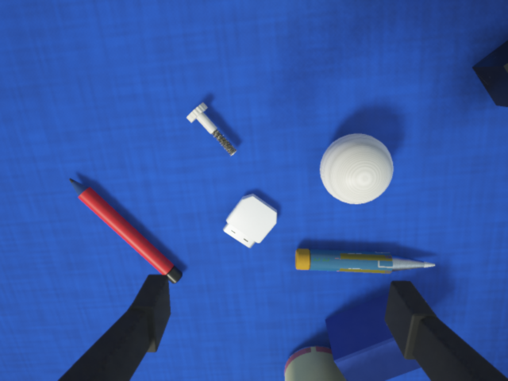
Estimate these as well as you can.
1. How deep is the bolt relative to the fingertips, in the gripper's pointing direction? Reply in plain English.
Roughly 101 mm ahead of the tips.
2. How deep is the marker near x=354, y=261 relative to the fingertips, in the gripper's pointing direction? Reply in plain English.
Roughly 95 mm ahead of the tips.
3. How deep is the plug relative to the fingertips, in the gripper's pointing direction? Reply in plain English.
Roughly 103 mm ahead of the tips.
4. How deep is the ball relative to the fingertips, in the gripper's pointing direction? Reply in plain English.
Roughly 66 mm ahead of the tips.
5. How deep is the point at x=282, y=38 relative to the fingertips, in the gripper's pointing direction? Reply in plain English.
Roughly 109 mm ahead of the tips.
